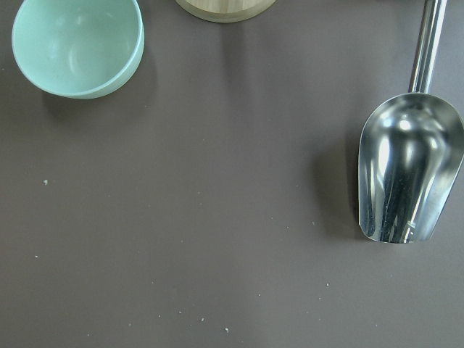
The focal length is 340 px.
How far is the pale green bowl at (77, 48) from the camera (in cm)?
34.3
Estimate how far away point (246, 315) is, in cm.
34.6
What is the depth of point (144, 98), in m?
0.380
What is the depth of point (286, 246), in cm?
35.1
